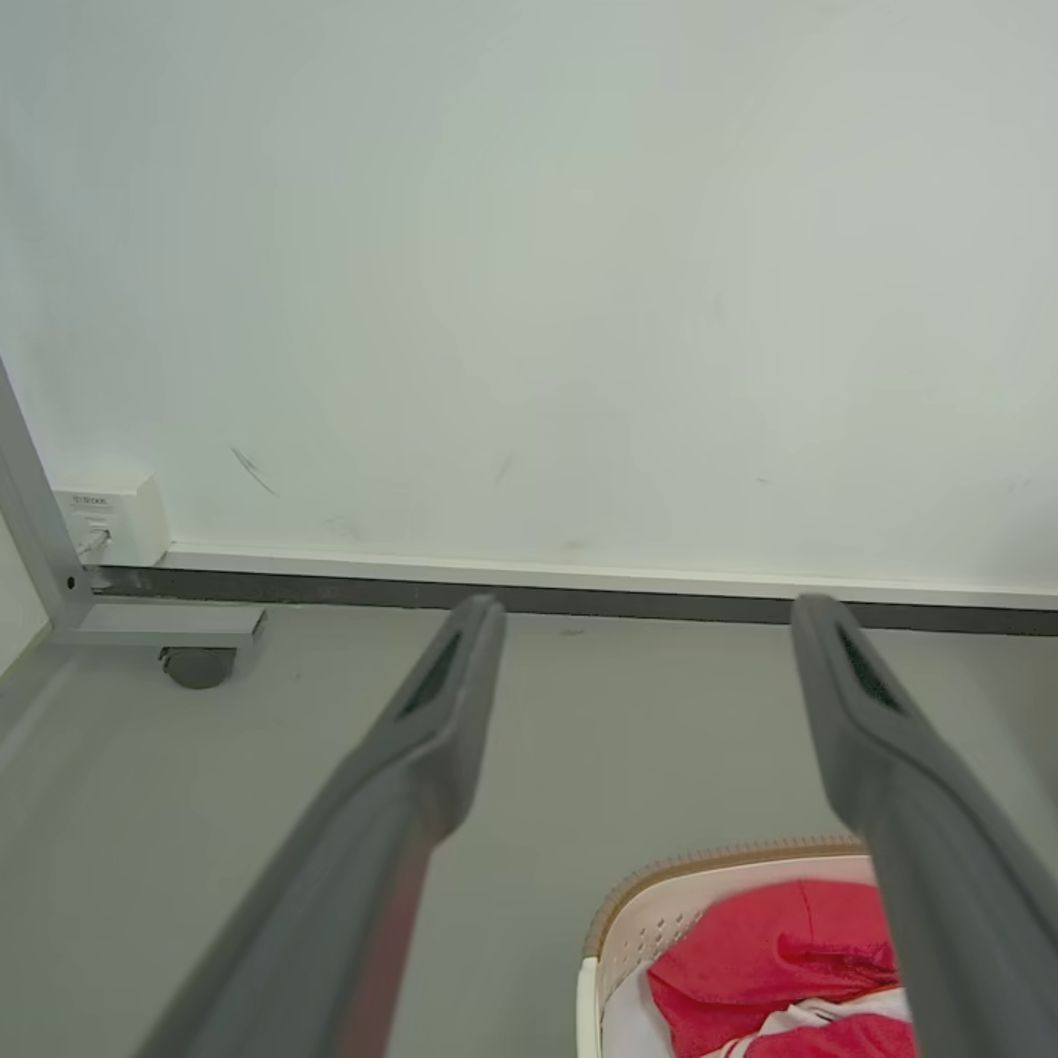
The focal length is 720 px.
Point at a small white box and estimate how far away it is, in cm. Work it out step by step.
Position in the image: (110, 497)
Edge pixels: (102, 472), (126, 565)
Span in the image = sqrt((126 - 102)^2 + (565 - 472)^2) = 96 px
Physical span: about 9.8 cm
Depth = focal length * physical span / span in the image = 720 * 9.8 / 96 = 73.5 cm
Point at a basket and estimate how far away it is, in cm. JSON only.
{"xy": [666, 894], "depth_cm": 44.5}
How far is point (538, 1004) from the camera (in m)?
0.505
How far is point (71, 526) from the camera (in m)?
0.715
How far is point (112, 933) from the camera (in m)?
0.513
